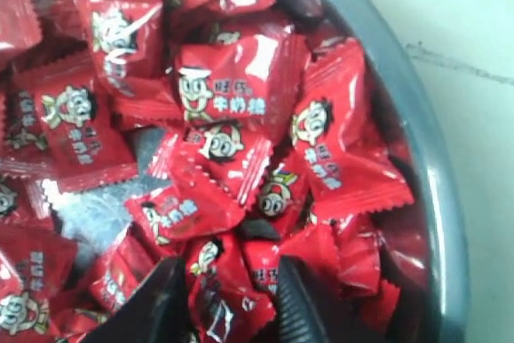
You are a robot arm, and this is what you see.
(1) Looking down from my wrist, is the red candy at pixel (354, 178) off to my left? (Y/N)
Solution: N.
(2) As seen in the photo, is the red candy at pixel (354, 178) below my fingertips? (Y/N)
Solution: N.
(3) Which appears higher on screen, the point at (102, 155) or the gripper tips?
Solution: The point at (102, 155).
